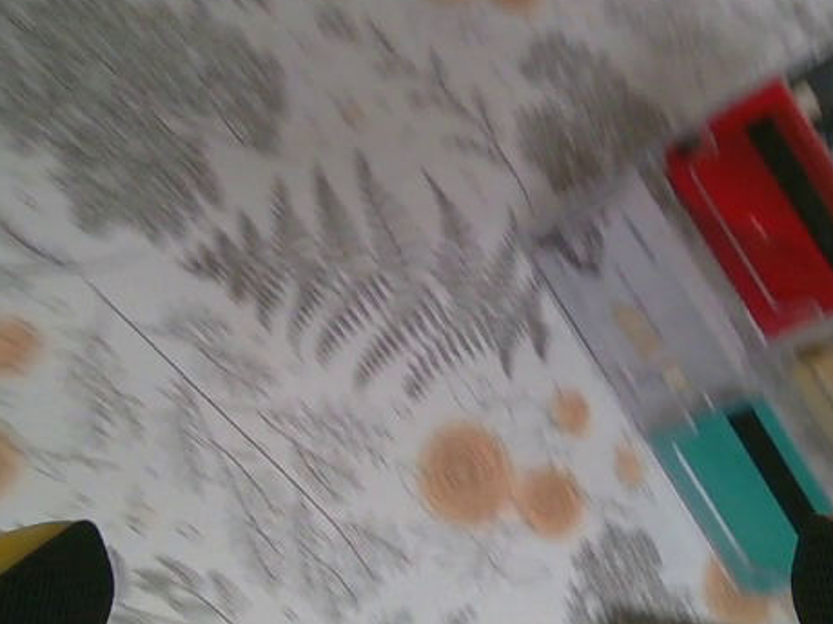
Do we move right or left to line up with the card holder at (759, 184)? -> Right for the card holder at (759, 184).
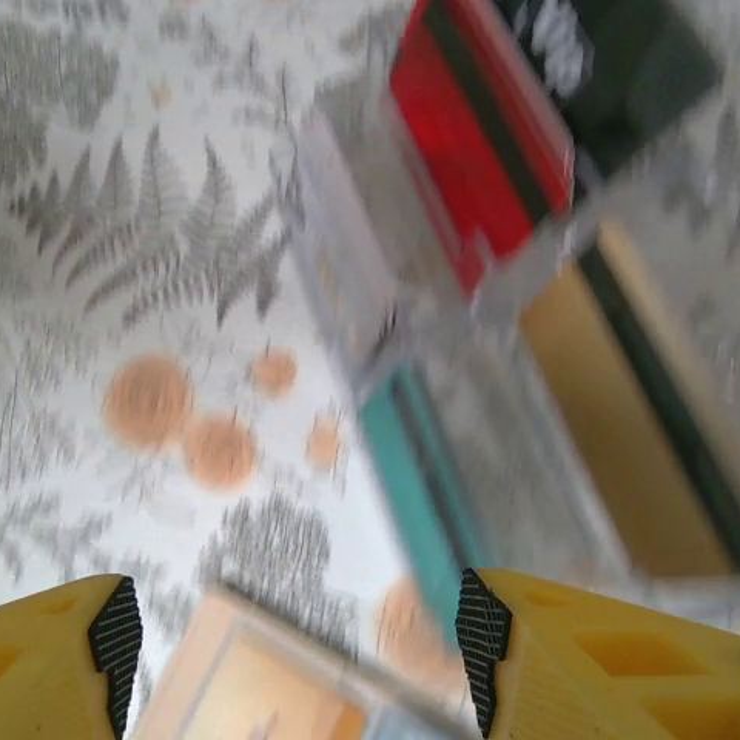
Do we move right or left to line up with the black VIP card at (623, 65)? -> Right for the black VIP card at (623, 65).
